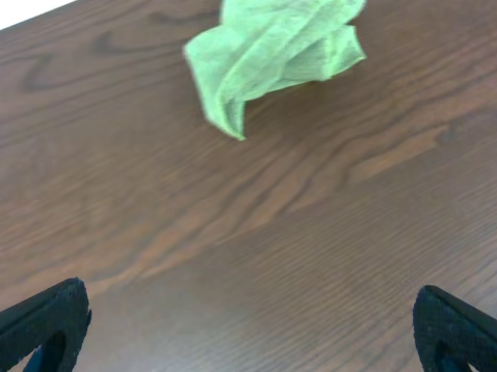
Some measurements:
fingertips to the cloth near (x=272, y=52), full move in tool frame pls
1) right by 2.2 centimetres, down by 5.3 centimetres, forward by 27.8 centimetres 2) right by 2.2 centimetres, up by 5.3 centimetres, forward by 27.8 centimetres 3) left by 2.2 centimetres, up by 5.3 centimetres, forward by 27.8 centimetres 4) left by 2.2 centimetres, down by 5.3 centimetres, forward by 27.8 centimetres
2) right by 2.2 centimetres, up by 5.3 centimetres, forward by 27.8 centimetres
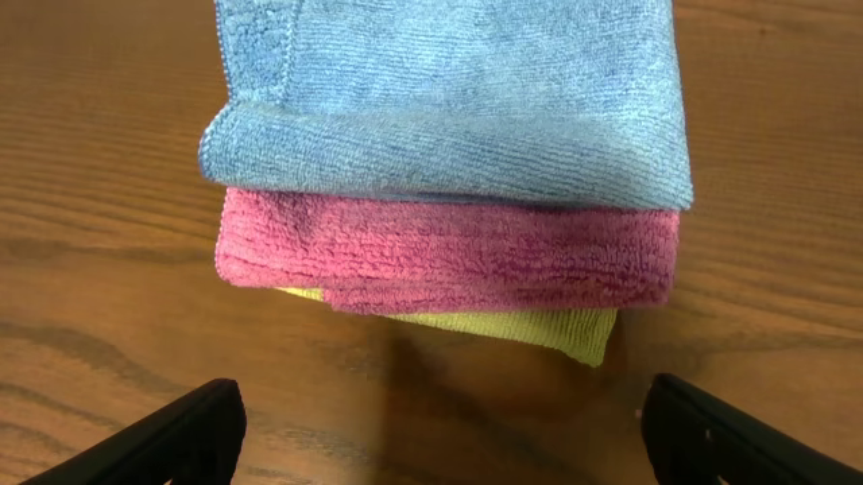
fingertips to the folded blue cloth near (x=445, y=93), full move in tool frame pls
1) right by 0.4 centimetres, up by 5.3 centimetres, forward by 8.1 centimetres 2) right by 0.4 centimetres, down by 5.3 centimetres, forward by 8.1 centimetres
1) right by 0.4 centimetres, up by 5.3 centimetres, forward by 8.1 centimetres
